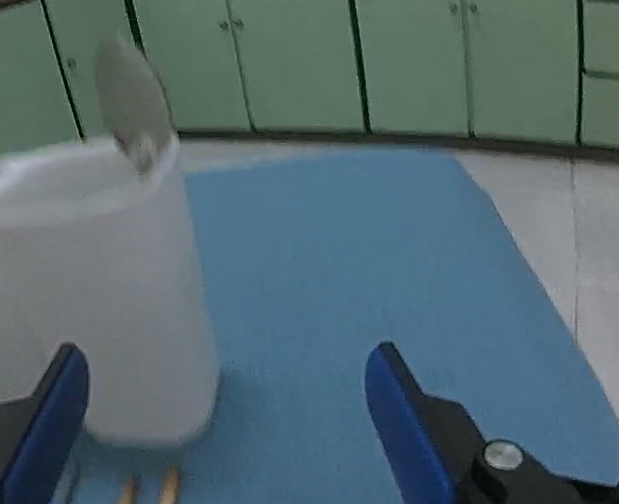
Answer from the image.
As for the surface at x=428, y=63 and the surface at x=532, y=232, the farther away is the surface at x=428, y=63.
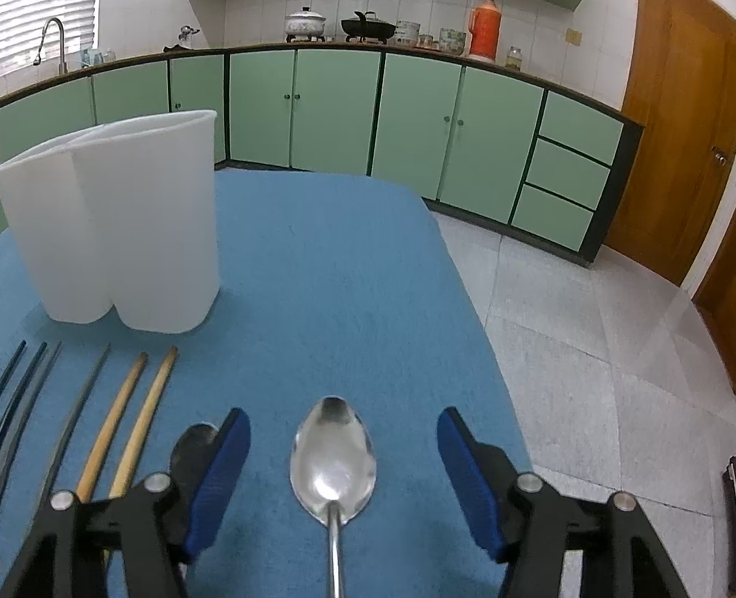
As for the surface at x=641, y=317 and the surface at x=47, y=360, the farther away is the surface at x=641, y=317.
